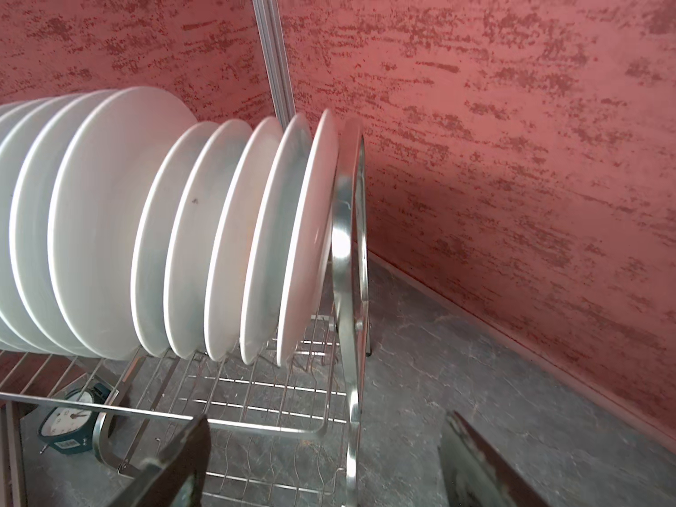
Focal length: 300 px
- How far off are the gripper fingertips from the arched end handle near (x=346, y=242) (metres)?
- 0.101 metres.
